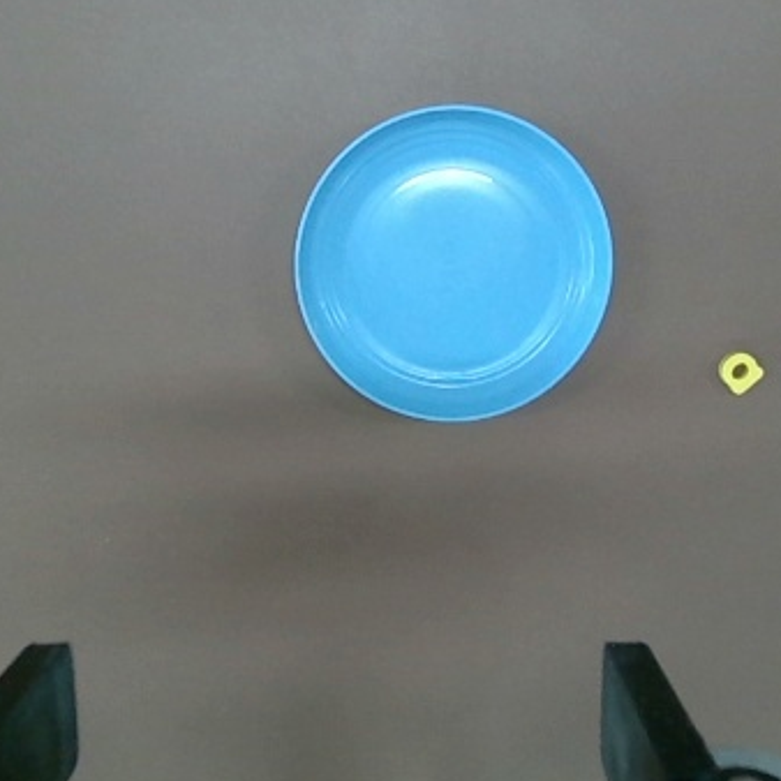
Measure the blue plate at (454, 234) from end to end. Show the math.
True size ≈ 19.5 cm
Opposite edges: (296, 263), (611, 263)
Size in the image = 611 - 296 = 315 px
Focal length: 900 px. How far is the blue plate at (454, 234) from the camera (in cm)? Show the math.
Distance = focal length * true size / size in the image = 900 * 19.5 / 315 = 55.7 cm
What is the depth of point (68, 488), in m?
0.599
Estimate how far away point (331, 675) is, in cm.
62.6
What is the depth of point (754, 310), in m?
0.591
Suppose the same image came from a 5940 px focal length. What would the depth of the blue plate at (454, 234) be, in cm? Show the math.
Distance = focal length * true size / size in the image = 5940 * 19.5 / 315 = 367.7 cm
